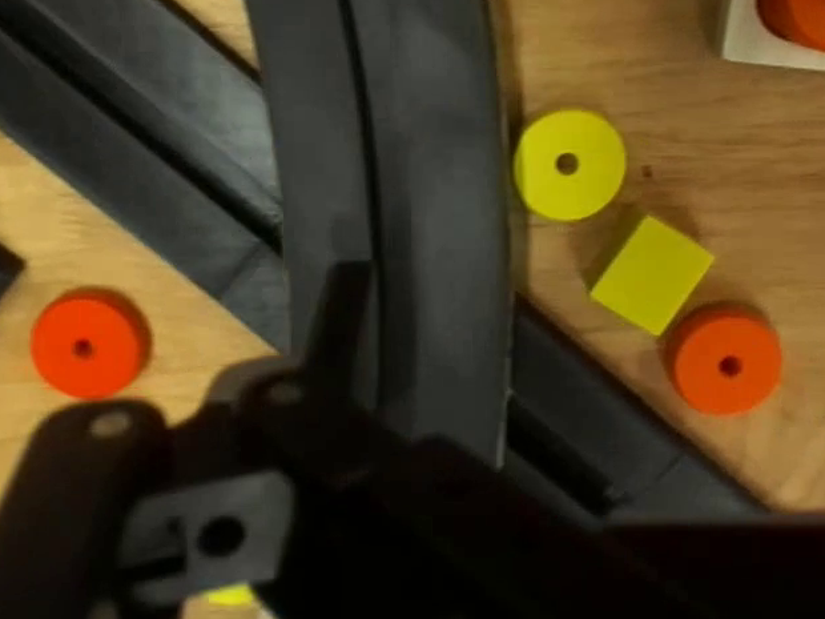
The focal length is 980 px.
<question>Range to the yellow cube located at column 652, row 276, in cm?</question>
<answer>around 31.7cm</answer>
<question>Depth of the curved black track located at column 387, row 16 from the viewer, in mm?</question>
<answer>around 268mm</answer>
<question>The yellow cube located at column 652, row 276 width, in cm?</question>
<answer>around 2.9cm</answer>
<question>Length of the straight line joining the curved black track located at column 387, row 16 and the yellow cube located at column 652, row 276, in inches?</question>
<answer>around 4.8in</answer>
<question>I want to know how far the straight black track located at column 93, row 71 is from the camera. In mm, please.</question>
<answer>around 312mm</answer>
